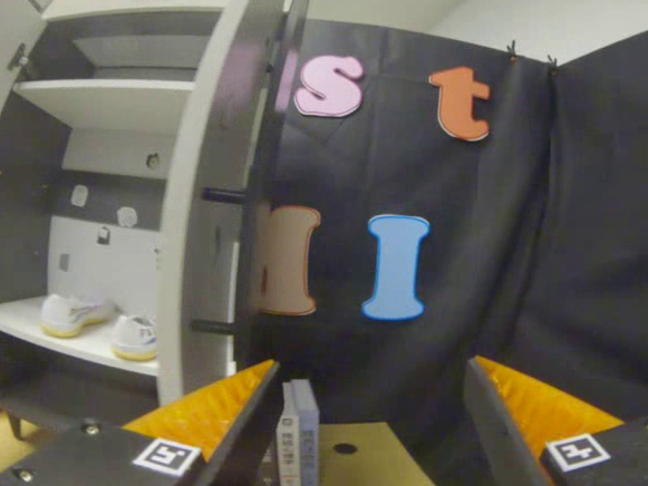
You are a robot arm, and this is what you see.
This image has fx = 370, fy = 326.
Input: Tell me the distance from the camera to the spot at pixel (330, 5). Use cm.
Output: ~191.6 cm
Input: Does the spot at pixel (218, 70) lie farther from the camera than the spot at pixel (499, 134)? (Y/N)
Output: N
Input: Tell me the distance from the viewpoint to the spot at pixel (577, 331). Use cm.
Output: ~72.9 cm
Input: For this image, determine the depth of the spot at pixel (182, 106). Use cm.
Output: ~54.0 cm
Input: Where along the depth axis is the spot at pixel (533, 95), counting from the camera in cm?
Output: ~93.0 cm
Input: Tell me the distance from the camera to the spot at pixel (598, 16). Use cm.
Output: ~72.1 cm
Input: distance the spot at pixel (330, 5) and the spot at pixel (598, 16)
Use cm.
Output: ~178.6 cm
